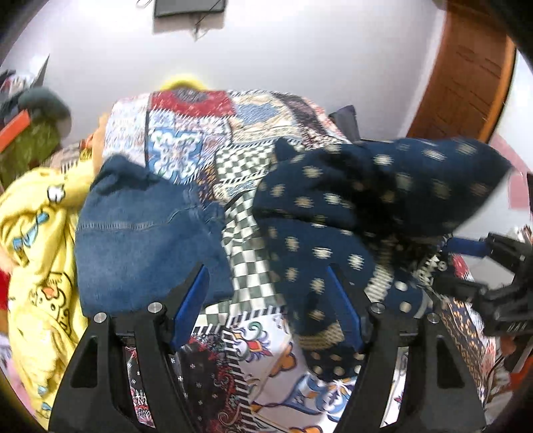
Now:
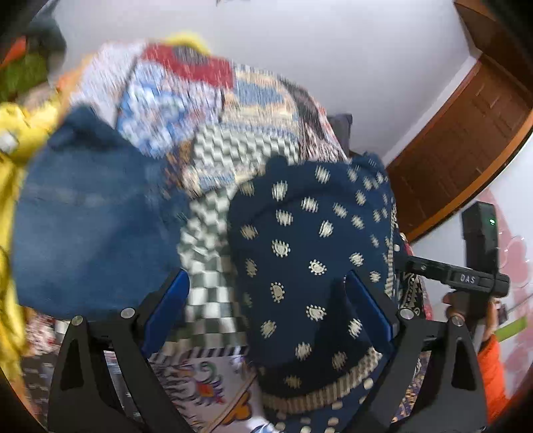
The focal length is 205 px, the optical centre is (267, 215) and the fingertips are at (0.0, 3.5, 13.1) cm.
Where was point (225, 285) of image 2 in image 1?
[260, 259]
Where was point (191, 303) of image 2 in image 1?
[235, 276]
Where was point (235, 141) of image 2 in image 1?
[248, 156]
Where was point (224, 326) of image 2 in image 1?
[265, 291]
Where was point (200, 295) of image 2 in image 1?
[241, 269]
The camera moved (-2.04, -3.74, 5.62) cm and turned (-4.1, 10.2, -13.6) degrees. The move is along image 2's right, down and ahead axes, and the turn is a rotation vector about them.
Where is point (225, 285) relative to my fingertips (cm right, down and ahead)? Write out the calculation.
Same point in image 1: (260, 259)
Lens distortion: too large to triangulate
Estimated depth ~ 17.6 cm
Right of the camera ~ -3.8 cm
Down from the camera ~ 6.4 cm
From the fingertips = (right, down, depth) - fingertips = (-3.8, 6.4, 17.6) - (0.0, 3.5, 13.1) = (-3.8, 2.9, 4.5) cm
Between the fingers? no
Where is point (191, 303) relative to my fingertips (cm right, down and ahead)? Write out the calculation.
Same point in image 1: (235, 276)
Lens distortion: too large to triangulate
Estimated depth ~ 15.0 cm
Right of the camera ~ -6.3 cm
Down from the camera ~ 7.3 cm
From the fingertips = (right, down, depth) - fingertips = (-6.3, 7.3, 15.0) - (0.0, 3.5, 13.1) = (-6.3, 3.8, 1.9) cm
Between the fingers? no
